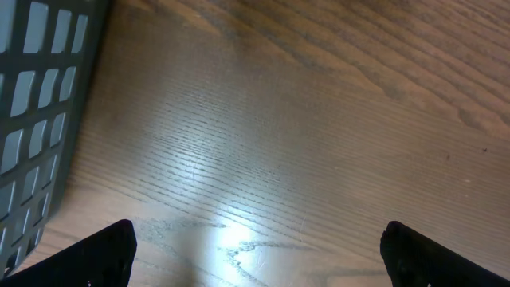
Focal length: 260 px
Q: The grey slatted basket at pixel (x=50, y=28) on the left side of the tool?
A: Yes.
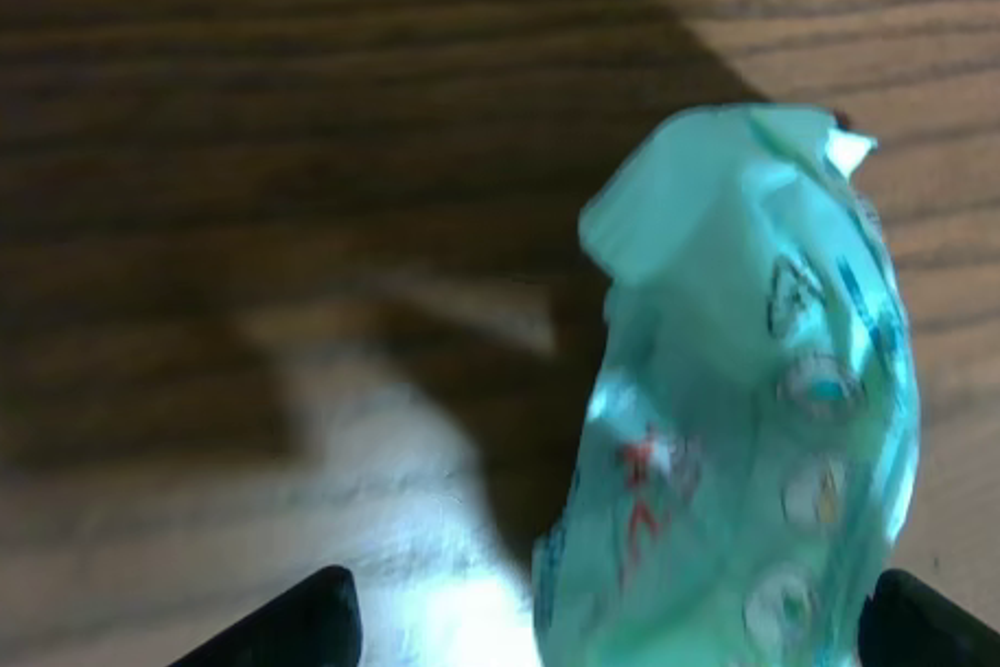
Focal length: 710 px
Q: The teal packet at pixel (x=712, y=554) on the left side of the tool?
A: No.
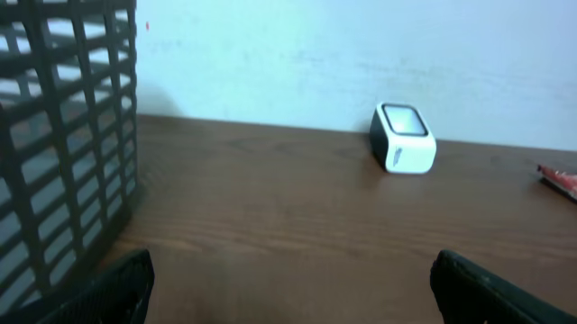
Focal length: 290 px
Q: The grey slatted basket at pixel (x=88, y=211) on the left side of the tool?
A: Yes.
